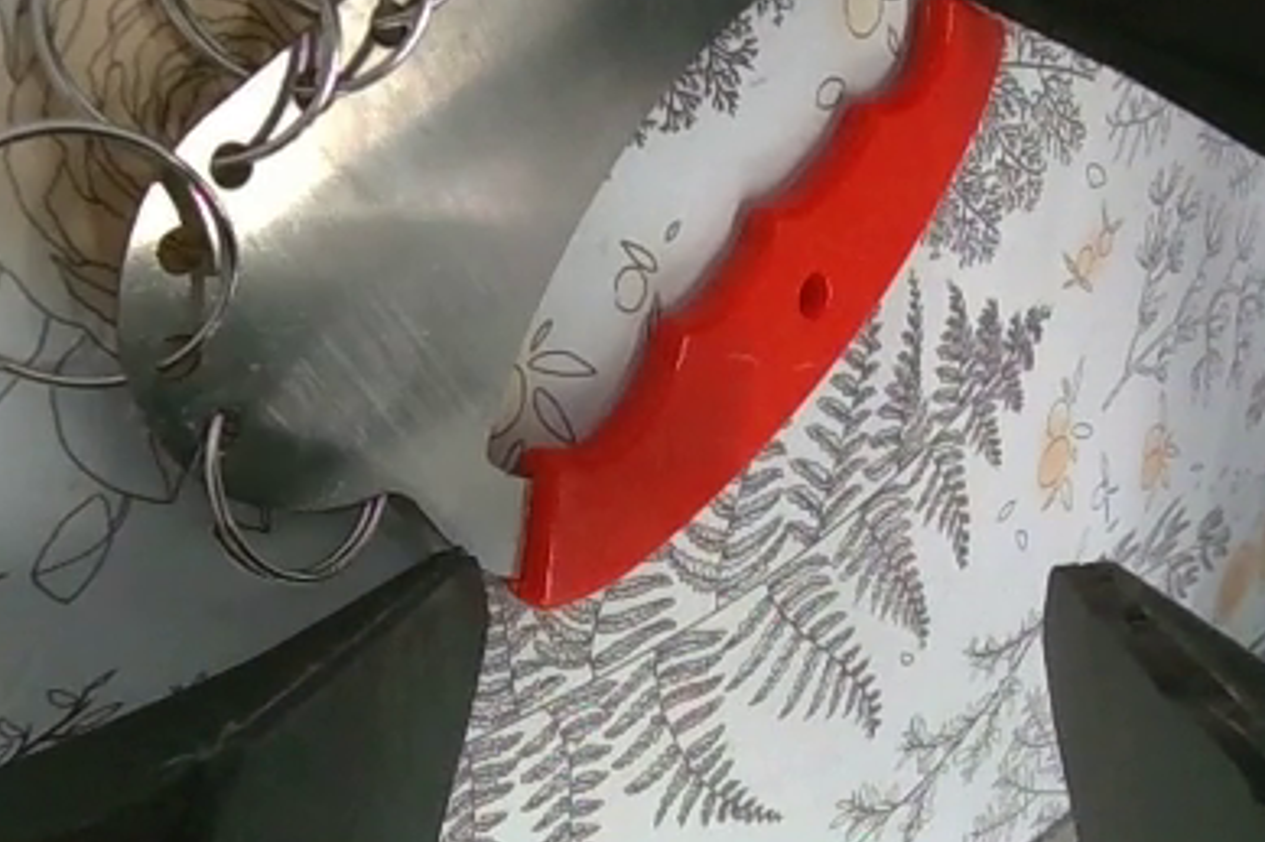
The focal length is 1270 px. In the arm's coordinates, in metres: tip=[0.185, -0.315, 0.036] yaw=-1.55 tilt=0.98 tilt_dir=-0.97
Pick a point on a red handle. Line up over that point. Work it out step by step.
Red handle: pixel (733, 365)
Where the gripper would land: (611, 531)
Offset right in the picture ≈ 0.024 m
Offset up in the picture ≈ 0.016 m
Picture right, in the arm's axes = (cos(yaw), sin(yaw)) = (cos(-1.55), sin(-1.55)) = (0.021, -1.000)
Picture up, in the arm's axes = (-sin(yaw), cos(yaw)) = (1.000, 0.021)
Move = offset right × picture right + offset up × picture up = 0.024 × (0.021, -1.000) + 0.016 × (1.000, 0.021) = (0.017, -0.024) m
Target = tip + move = (0.185, -0.315) + (0.017, -0.024) = (0.202, -0.339) m
Length of the move = √(0.017² + (-0.024)²) = 0.029 m
Lined up before the move (within 0.02 m)? 0.029 ≥ 0.02, so no
